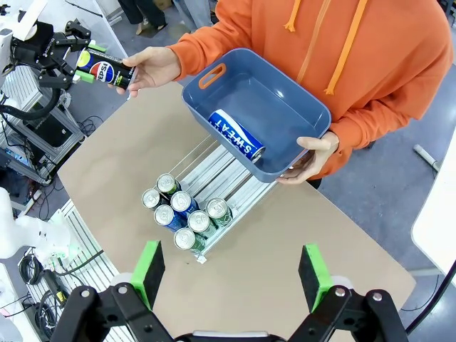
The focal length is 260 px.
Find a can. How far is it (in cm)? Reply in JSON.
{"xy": [239, 137], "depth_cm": 51.3}
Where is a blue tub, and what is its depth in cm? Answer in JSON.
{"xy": [241, 85], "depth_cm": 62.0}
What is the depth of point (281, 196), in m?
0.731
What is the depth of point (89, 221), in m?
0.781
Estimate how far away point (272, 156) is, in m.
0.552
